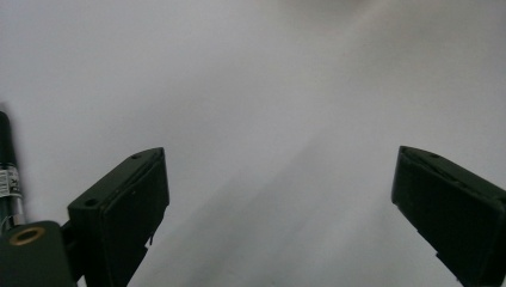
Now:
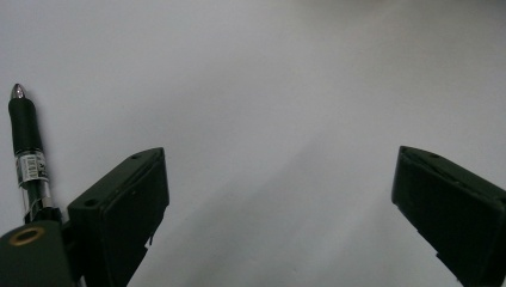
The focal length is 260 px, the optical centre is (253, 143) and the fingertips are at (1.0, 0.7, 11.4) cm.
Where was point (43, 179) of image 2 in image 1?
[15, 196]
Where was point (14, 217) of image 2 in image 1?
out of view
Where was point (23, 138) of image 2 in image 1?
out of view
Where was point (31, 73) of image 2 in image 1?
[7, 83]
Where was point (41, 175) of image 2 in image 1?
[12, 191]
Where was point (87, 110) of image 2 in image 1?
[63, 121]
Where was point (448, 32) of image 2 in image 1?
[435, 31]
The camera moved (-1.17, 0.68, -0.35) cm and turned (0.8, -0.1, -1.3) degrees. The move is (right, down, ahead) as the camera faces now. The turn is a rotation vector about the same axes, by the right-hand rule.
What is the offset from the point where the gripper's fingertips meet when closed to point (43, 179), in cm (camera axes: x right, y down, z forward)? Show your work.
Match in image 1: (15, 196)
Lens distortion: small
Corrected for the turn = (15, 196) rotated by (-0.8, 0.1, 1.3) degrees = (14, 194)
Parallax in x = 14 - 43 = -29 px
Pixels from centre = 14 - 253 = -239 px
Depth = (focal length · move right - pixels from centre · move ahead) / parallax = (260 · (-1.17) - (-239) · (-0.35)) / (-29) = (-304.2 - 83.65) / (-29) = -387.85 / (-29) = 13.4 cm
Right of the camera ≈ -11.0 cm
Down from the camera ≈ 1.9 cm
From the fingertips = (right, down, depth) - fingertips = (-11.0, 1.9, 13.4) - (1.0, 0.7, 11.4) = (-12.0, 1.2, 2.0) cm
Between the fingers? no
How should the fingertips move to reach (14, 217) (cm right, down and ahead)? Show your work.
Match in image 1: out of view, so can't triangulate
Estimated depth ≈ 13.0 cm
Right of the camera = (x - centre x) · depth / focal length = (14 - 253) · 13.0 / 260 = -11.9 cm
Down from the camera = (y - centre y) · depth / focal length = (217 - 143) · 13.0 / 260 = 3.7 cm
From the fingertips = (right, down, depth) - fingertips = (-11.9, 3.7, 13.0) - (1.0, 0.7, 11.4) = (-12.9, 3.0, 1.6) cm
Between the fingers? no
